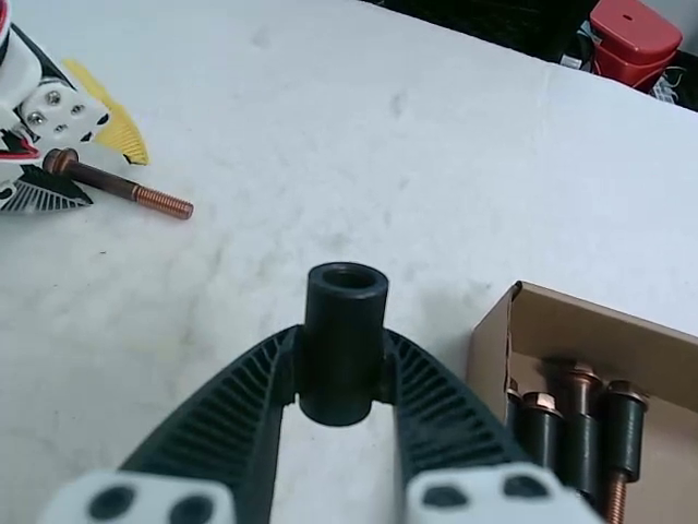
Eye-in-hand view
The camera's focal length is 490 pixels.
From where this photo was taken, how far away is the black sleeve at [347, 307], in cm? 11.8 cm
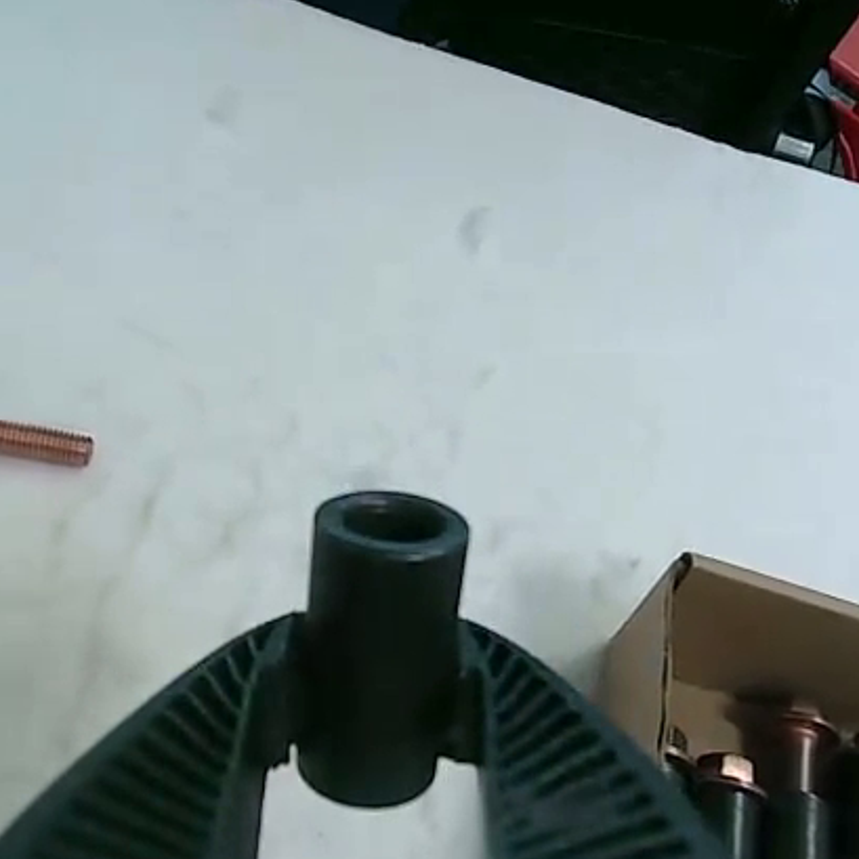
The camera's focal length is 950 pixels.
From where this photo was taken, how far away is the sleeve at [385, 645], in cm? 12.1 cm
